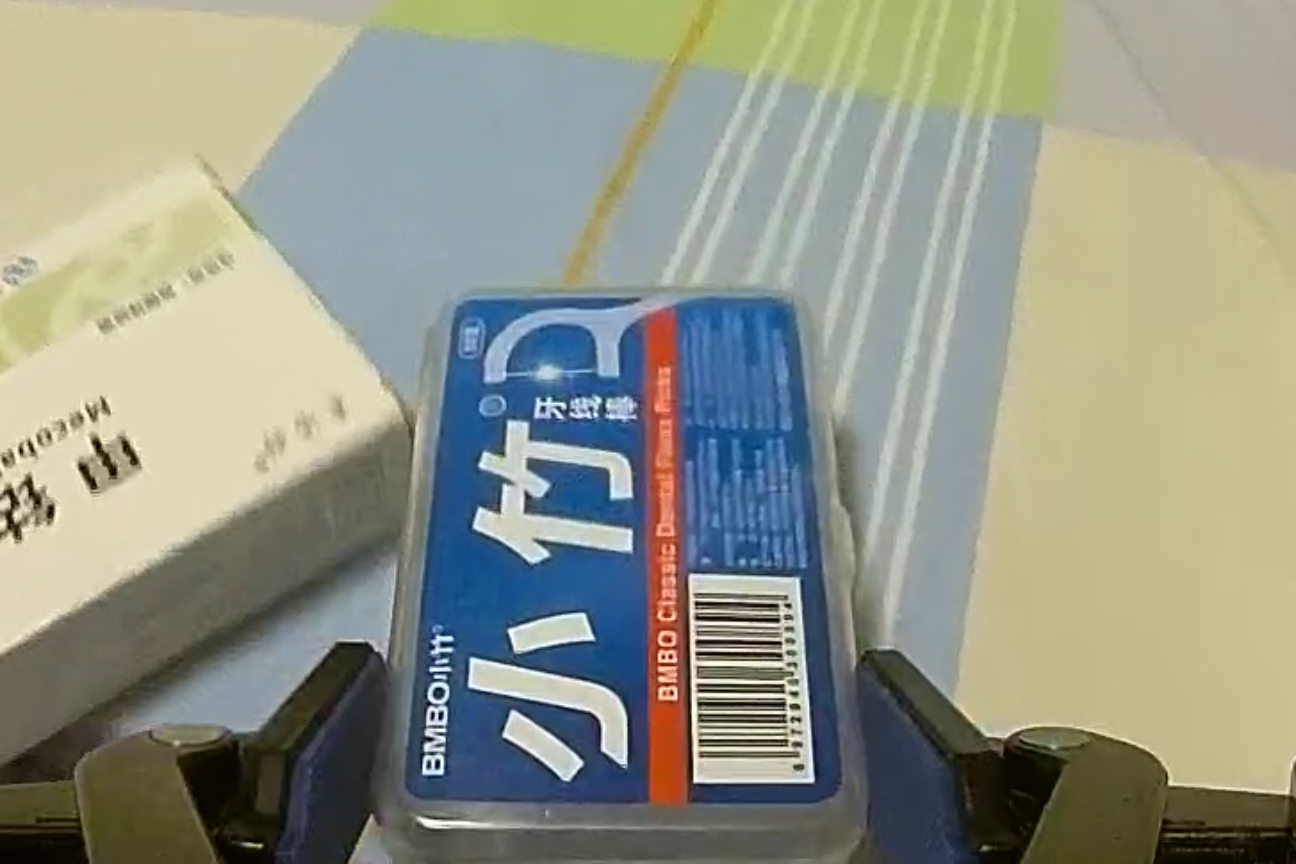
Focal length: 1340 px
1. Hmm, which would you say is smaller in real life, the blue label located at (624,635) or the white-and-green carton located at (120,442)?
The blue label
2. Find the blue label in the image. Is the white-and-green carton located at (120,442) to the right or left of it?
Left
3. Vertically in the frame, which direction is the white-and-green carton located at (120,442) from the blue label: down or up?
Up
